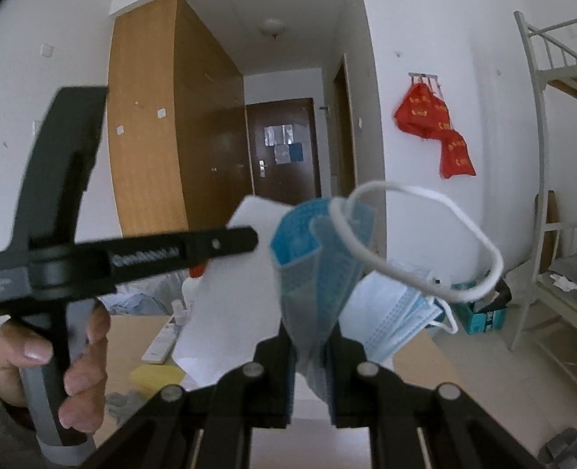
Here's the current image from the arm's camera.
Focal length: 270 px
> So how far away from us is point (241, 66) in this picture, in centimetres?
318
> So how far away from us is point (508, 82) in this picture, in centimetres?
118
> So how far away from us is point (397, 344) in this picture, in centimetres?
12
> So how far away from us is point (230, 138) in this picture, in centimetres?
289
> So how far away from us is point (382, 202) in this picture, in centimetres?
156
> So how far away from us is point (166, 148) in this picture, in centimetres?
156
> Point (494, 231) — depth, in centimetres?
149
